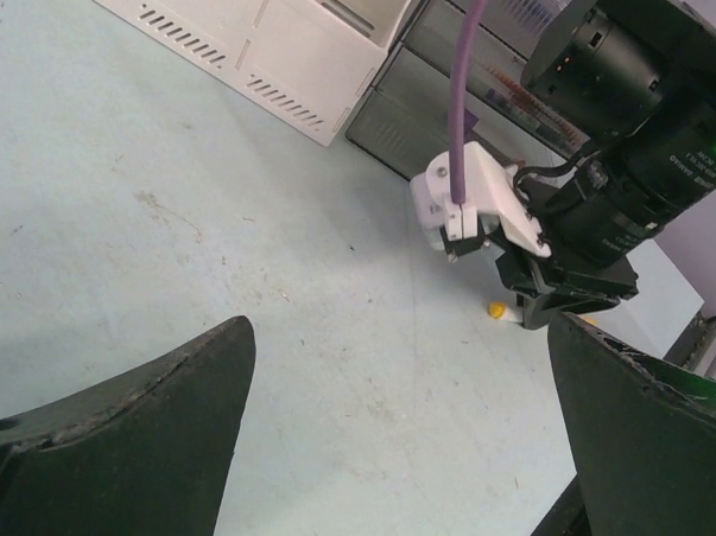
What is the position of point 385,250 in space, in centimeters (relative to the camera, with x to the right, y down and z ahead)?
(2.0, -1.2, 36.3)

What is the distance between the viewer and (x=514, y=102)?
1.489 ft

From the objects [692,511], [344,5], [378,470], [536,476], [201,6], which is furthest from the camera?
[344,5]

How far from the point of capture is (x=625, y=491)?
9.5 centimetres

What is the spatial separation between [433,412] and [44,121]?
0.267m

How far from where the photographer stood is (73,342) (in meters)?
0.228

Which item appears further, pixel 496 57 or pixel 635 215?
pixel 496 57

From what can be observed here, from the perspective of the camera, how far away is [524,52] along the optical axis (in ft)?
1.367

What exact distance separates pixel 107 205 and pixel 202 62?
0.496 feet

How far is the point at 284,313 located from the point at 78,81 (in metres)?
0.183

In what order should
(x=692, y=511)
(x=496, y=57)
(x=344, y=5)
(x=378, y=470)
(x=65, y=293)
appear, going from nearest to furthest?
1. (x=692, y=511)
2. (x=65, y=293)
3. (x=378, y=470)
4. (x=496, y=57)
5. (x=344, y=5)

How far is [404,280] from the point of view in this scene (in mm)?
355

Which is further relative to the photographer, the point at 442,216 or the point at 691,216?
the point at 691,216

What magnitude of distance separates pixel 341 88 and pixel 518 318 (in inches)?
8.60

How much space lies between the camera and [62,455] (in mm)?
71

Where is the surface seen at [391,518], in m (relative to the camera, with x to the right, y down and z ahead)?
(0.017, 0.124, 0.251)

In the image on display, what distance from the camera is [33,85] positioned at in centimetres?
29.4

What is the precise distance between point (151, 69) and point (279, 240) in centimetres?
14.8

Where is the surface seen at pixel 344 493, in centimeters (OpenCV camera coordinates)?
(-0.6, 10.9, 24.6)

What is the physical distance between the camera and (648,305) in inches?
20.84

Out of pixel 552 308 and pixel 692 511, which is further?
pixel 552 308

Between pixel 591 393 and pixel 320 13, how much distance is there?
29.9 centimetres

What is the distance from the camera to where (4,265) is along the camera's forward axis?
233 millimetres
